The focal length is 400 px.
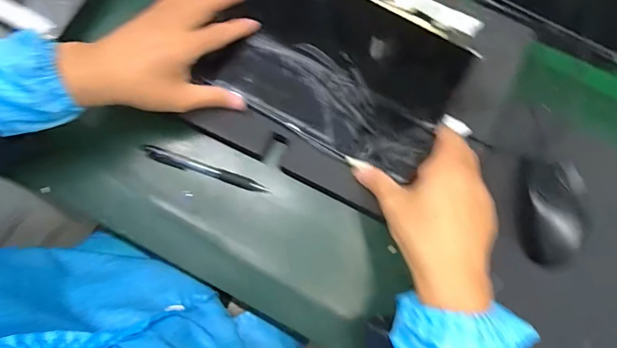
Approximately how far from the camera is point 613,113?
451 mm

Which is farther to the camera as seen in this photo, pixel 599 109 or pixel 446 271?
pixel 599 109

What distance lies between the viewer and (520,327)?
0.297 m

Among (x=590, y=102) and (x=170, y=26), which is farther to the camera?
(x=590, y=102)

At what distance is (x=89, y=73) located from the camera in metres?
0.352

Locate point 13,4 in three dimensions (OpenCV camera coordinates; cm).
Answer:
(-31.1, -17.8, 42.4)

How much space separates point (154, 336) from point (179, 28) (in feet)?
0.935

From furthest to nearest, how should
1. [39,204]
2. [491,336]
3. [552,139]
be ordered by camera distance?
[39,204] → [552,139] → [491,336]

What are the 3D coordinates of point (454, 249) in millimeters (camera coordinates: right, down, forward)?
(113, 58, 311)

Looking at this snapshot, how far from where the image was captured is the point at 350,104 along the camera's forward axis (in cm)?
42.8

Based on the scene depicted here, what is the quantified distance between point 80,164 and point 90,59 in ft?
0.409

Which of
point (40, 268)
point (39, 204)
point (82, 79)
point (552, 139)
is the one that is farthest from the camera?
point (39, 204)

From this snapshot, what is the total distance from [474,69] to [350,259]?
314mm

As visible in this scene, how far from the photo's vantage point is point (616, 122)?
451 millimetres

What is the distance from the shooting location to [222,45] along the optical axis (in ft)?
1.300

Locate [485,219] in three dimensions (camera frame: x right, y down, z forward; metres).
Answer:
(0.142, 0.036, 0.323)

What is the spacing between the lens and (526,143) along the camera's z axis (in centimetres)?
43.1

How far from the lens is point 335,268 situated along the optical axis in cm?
60.1

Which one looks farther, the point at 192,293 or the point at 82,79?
the point at 192,293

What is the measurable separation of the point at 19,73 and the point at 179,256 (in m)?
0.209

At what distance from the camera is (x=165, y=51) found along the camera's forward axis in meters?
0.363

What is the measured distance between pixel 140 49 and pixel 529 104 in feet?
1.314

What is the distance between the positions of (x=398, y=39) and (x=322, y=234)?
1.168 ft
